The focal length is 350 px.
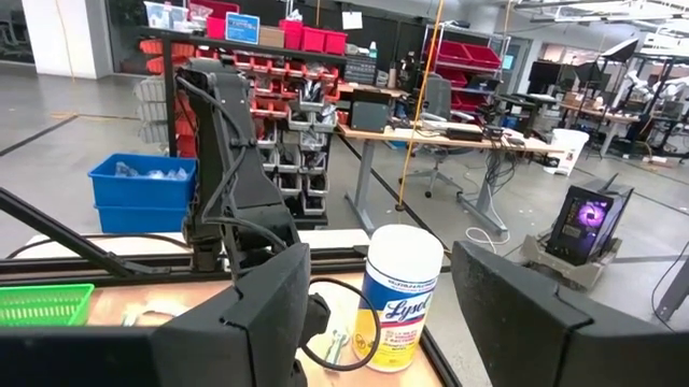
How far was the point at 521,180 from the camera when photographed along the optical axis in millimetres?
4146

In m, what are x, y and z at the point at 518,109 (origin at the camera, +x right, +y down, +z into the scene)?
(2.191, -1.103, 4.443)

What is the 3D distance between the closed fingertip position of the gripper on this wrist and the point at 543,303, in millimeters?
51

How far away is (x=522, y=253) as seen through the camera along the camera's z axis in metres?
2.46

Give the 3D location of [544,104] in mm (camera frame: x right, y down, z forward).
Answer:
(2602, -1196, 4581)

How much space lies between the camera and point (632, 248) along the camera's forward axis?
2815 millimetres

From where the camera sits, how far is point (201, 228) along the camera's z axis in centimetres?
61.6

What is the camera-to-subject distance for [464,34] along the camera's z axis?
15.866 ft

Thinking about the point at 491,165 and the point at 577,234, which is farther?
the point at 491,165

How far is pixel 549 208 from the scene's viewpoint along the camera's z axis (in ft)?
11.22

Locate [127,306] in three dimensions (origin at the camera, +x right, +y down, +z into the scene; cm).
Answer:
(-37.1, 18.9, 58.9)

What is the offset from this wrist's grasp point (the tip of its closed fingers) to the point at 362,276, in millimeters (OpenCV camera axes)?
(24, 156, 644)

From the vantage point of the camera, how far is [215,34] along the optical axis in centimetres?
207.1

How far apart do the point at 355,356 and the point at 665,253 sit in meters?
3.44

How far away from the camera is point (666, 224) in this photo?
11.069 ft

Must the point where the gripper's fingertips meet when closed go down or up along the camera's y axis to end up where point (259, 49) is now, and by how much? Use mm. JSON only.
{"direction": "up", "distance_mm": 850}

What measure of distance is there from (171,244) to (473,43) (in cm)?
518.3

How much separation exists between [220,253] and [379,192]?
2623 millimetres

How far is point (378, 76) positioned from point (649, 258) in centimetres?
341.1

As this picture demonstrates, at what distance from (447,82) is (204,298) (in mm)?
3295

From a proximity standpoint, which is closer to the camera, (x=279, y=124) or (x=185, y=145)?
(x=279, y=124)

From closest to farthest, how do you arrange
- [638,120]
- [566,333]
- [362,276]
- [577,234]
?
[566,333], [362,276], [577,234], [638,120]

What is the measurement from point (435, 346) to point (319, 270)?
28.0 cm

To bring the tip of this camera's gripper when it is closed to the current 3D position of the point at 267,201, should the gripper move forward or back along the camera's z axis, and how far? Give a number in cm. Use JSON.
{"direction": "forward", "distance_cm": 28.9}

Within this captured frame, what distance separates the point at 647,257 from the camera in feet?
8.91

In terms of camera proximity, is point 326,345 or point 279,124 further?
point 279,124

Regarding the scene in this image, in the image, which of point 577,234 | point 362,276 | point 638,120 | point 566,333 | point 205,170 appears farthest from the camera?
point 638,120
